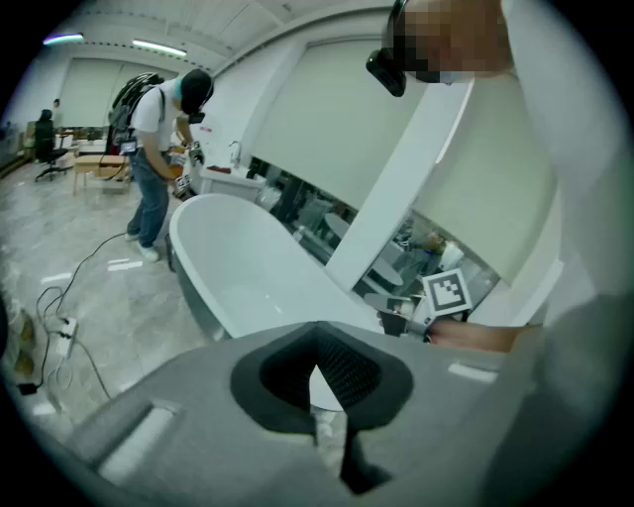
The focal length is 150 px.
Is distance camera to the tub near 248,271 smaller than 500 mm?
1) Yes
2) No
2)
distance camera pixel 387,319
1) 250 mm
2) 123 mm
1)
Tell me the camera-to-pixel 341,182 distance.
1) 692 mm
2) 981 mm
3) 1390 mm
2)
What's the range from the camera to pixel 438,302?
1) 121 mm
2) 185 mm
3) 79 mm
2)
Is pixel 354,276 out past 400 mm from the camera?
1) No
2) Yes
2)
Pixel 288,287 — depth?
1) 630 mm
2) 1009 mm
2)
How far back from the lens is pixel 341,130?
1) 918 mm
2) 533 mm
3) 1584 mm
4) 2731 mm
1)
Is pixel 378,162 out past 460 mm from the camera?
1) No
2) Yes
2)
